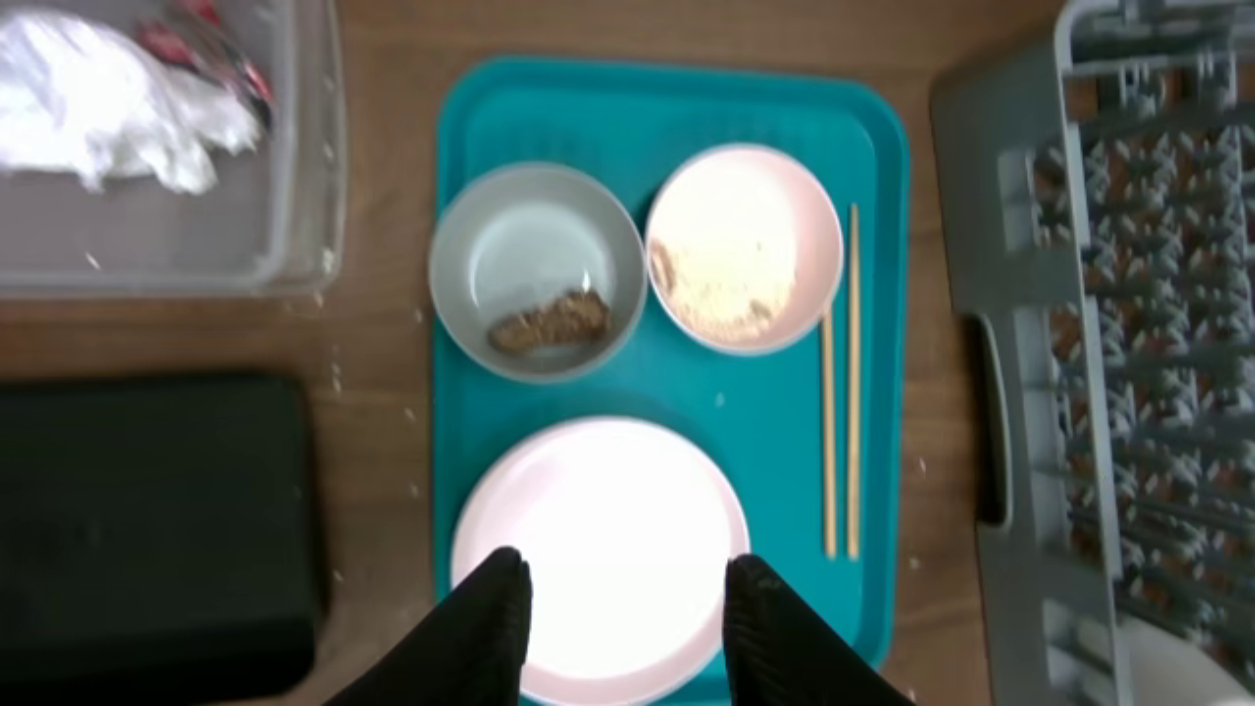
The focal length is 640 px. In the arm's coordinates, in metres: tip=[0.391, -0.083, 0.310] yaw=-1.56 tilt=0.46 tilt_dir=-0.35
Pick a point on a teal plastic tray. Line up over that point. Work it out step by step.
Teal plastic tray: pixel (608, 118)
Where the gripper would land: (543, 393)
Error right in the picture ~ 0.040 m
Error up in the picture ~ 0.175 m
Picture right, in the arm's axes = (cos(yaw), sin(yaw)) = (cos(-1.56), sin(-1.56)) = (0.011, -1.000)
Picture up, in the arm's axes = (-sin(yaw), cos(yaw)) = (1.000, 0.011)
Move = error right * picture right + error up * picture up = 0.040 * (0.011, -1.000) + 0.175 * (1.000, 0.011) = (0.175, -0.038) m
Goal = tip + move = (0.391, -0.083) + (0.175, -0.038) = (0.566, -0.121) m
Distance to move = sqrt(0.175**2 + (-0.038)**2) = 0.179 m
Lined up before moving (within 0.02 m)? 0.179 >= 0.02, so no
